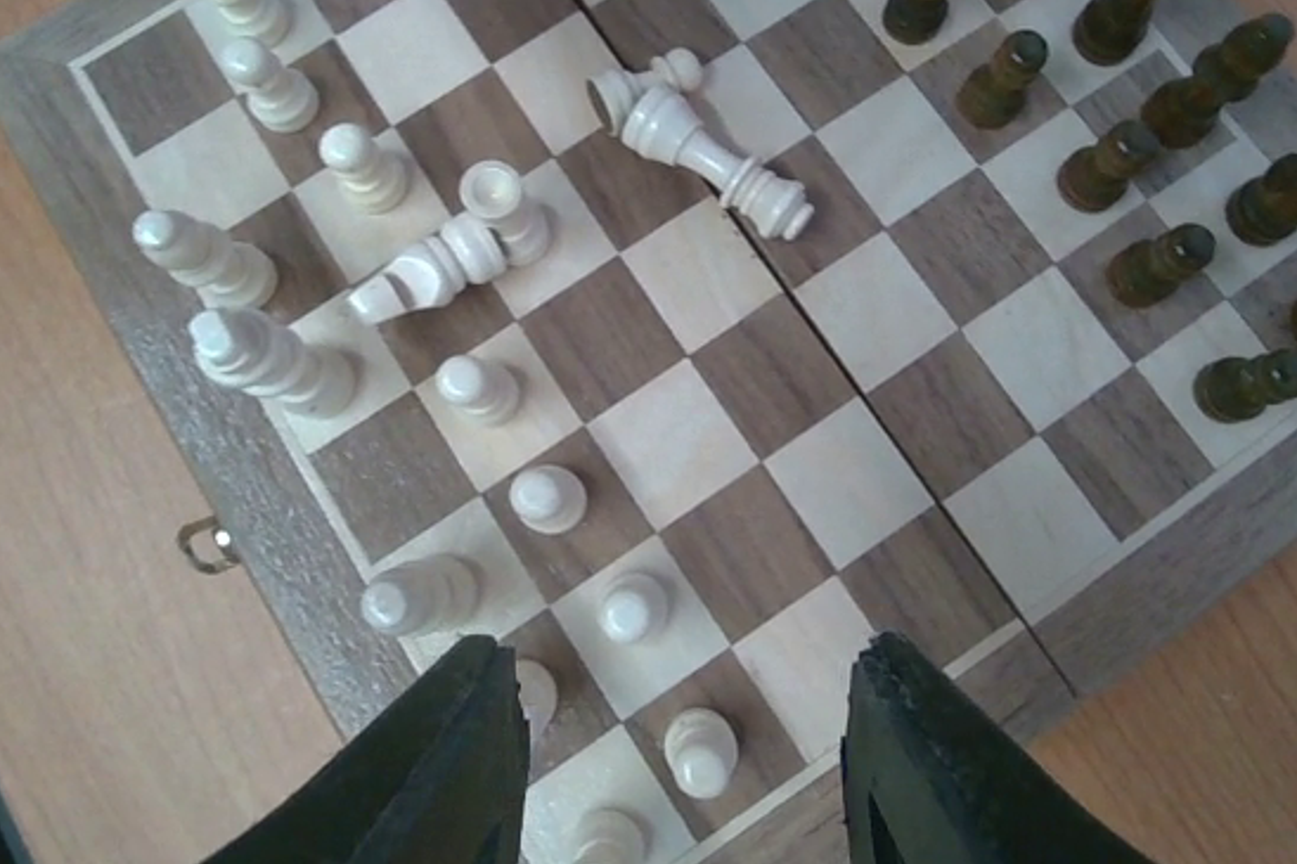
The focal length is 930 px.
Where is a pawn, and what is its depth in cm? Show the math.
Position in the image: (995, 91)
Endpoints: (969, 119), (1044, 44)
Span in pixels = sqrt((1044 - 969)^2 + (119 - 44)^2) = 106 px
True span ≈ 2.6 cm
Depth = focal length * true span / span in pixels = 930 * 2.6 / 106 = 22.8 cm
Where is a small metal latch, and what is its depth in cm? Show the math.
Position in the image: (207, 529)
Endpoints: (194, 521), (219, 572)
Span in pixels = sqrt((219 - 194)^2 + (572 - 521)^2) = 57 px
True span ≈ 1.4 cm
Depth = focal length * true span / span in pixels = 930 * 1.4 / 57 = 22.8 cm
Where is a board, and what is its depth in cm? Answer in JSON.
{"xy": [775, 446], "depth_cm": 21.9}
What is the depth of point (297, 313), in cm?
22.7
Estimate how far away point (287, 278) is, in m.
0.23
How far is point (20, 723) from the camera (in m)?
0.23
